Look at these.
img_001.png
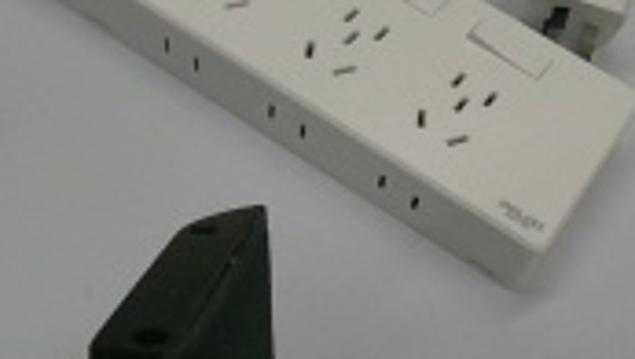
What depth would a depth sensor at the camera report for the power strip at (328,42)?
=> 271 millimetres
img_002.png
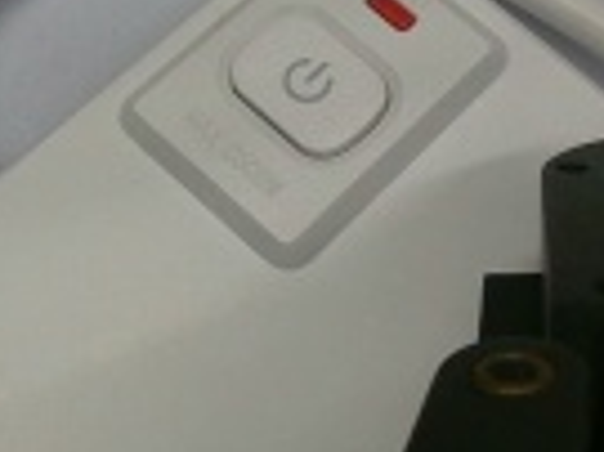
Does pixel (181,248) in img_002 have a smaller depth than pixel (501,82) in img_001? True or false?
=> True
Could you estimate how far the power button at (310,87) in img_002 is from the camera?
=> 117 millimetres
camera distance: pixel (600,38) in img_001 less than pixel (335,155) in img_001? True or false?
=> False
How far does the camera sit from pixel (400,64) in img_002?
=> 117 millimetres
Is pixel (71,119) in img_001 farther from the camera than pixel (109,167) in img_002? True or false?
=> True
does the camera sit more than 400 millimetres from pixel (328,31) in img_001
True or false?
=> False
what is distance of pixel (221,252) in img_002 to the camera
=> 114 millimetres
